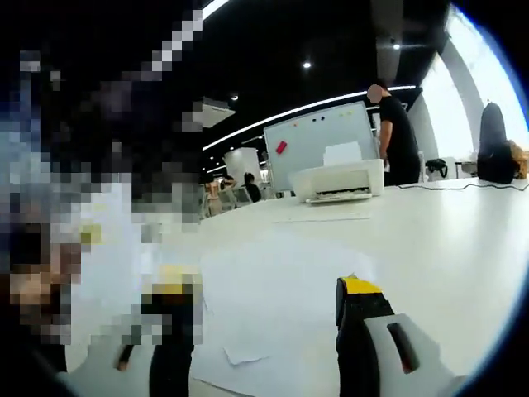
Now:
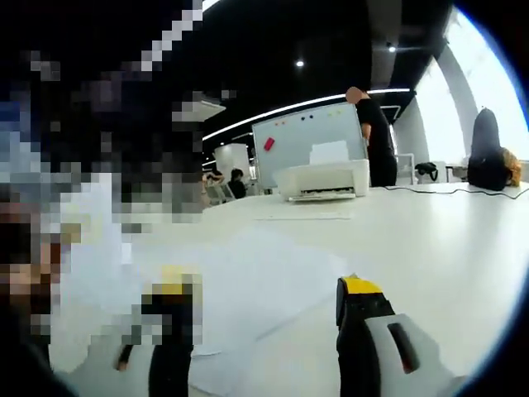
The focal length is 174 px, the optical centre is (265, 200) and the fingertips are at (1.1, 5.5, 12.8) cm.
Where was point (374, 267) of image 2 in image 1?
[389, 266]
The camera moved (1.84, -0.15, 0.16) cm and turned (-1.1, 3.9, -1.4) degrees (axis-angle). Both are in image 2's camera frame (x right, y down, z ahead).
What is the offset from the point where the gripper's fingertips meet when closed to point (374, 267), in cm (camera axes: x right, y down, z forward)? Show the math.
In image 1: (389, 266)
Lens distortion: too large to triangulate
Depth ≈ 16.7 cm
Right of the camera ≈ 13.1 cm
Down from the camera ≈ 8.0 cm
From the fingertips = (right, down, depth) − fingertips = (13.1, 8.0, 16.7) − (1.1, 5.5, 12.8) = (12.0, 2.5, 3.9) cm
Would closing now pinch that exact spot? no
